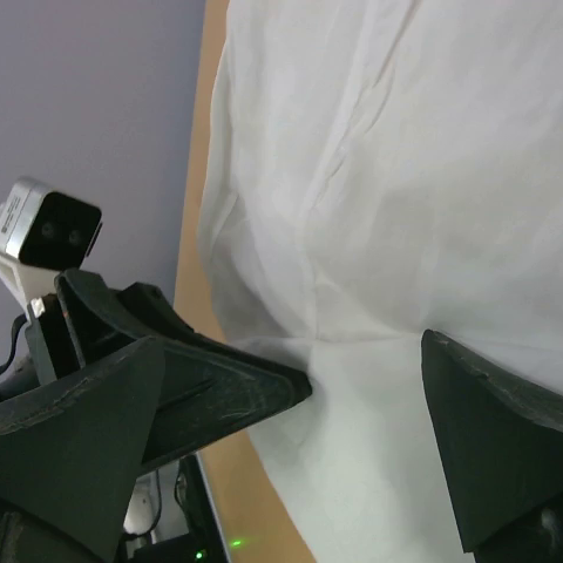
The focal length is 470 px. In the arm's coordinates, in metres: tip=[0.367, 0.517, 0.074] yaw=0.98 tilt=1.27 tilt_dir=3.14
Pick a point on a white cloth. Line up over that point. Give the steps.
White cloth: at (453, 167)
Where the gripper would land: (385, 339)
Gap right in the image ~ 0.040 m
Gap up in the image ~ 0.052 m
Image right, in the arm's axes = (cos(yaw), sin(yaw)) = (cos(0.98), sin(0.98)) = (0.557, 0.830)
Image up, in the arm's axes = (-sin(yaw), cos(yaw)) = (-0.830, 0.557)
Move = gap right * image right + gap up * image up = 0.040 * (0.557, 0.830) + 0.052 * (-0.830, 0.557) = (-0.021, 0.062) m
New position = tip + move = (0.367, 0.517) + (-0.021, 0.062) = (0.346, 0.579) m
Length of the move = sqrt((-0.021)**2 + 0.062**2) = 0.065 m
Lined up before the move (within 0.02 m)? 0.065 >= 0.02, so no
